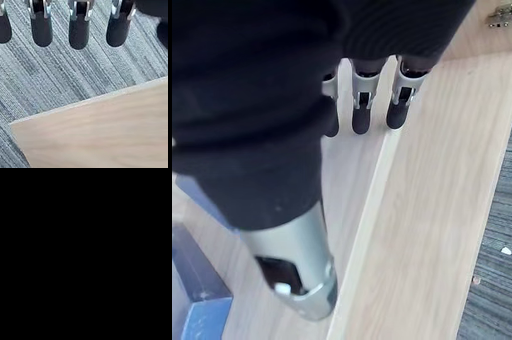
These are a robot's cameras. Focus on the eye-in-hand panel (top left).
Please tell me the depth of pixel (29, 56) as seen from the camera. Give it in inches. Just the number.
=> 25.6
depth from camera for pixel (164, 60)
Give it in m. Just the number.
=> 0.932
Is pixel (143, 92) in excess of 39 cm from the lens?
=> No.
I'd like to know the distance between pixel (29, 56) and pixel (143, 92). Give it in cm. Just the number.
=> 48.9
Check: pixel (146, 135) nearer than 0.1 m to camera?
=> No.
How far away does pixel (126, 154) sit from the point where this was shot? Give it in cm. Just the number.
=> 26.0
